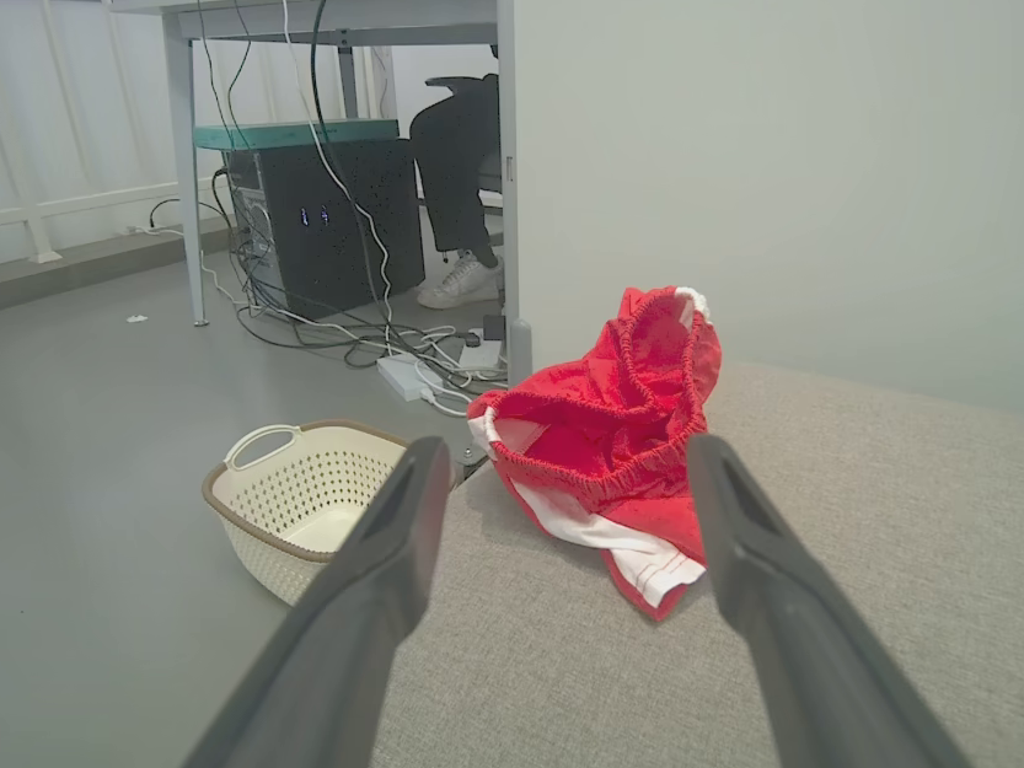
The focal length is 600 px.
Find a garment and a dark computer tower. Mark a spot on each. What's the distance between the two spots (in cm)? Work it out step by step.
Garment: pixel (459, 123), depth ≈ 162.8 cm
Dark computer tower: pixel (311, 252), depth ≈ 170.2 cm
Offset across the image ≈ 54.6 cm
Depth offset = 170.2 - 162.8 = 7.4 cm
Distance = sqrt(offset across the image^2 + depth offset^2) = sqrt(54.6^2 + 7.4^2) = 55.1 cm
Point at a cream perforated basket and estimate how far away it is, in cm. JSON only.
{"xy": [289, 498], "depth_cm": 89.6}
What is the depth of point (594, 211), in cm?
91.4
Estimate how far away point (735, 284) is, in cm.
86.2
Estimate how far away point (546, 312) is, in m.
1.032
